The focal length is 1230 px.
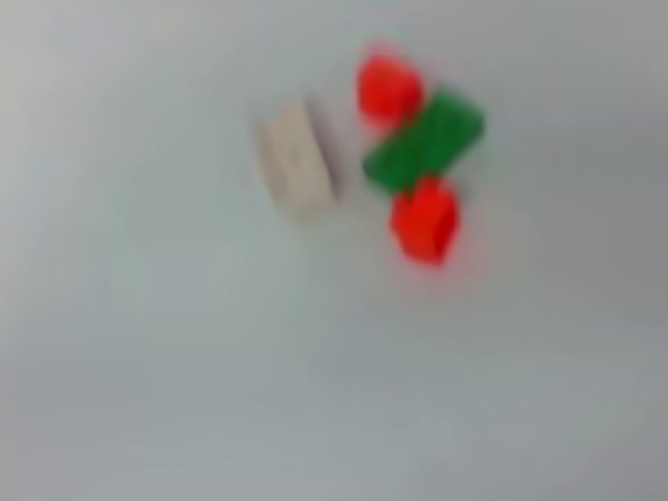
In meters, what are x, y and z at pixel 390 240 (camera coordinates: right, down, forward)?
(0.015, -0.003, 0.326)

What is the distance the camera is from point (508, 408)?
295 mm

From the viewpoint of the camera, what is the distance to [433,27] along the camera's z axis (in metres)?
0.364

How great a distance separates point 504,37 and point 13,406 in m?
0.171

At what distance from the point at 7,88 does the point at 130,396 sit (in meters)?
0.121

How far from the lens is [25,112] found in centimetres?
37.4

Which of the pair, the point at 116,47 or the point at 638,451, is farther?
the point at 116,47

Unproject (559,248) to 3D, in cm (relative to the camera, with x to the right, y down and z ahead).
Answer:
(5.7, 0.0, 31.6)

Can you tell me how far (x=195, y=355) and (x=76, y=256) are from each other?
0.166ft

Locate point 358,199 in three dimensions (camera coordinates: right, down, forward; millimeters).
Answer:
(7, -14, 335)

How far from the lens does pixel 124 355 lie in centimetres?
32.0

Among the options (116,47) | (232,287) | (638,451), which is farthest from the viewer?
(116,47)

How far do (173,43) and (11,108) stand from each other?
54 mm

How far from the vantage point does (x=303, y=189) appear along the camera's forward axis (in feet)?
1.080

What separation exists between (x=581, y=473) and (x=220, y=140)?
0.141 meters

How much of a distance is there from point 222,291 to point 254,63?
3.12 inches

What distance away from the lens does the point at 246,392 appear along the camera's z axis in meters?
0.308

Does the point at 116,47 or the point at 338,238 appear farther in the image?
the point at 116,47

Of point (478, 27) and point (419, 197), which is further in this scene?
point (478, 27)

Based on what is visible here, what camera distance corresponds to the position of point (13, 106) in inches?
14.83

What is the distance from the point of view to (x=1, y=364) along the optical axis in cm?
32.5

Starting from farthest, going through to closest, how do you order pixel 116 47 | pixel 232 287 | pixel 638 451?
pixel 116 47, pixel 232 287, pixel 638 451

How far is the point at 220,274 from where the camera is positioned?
12.95 inches
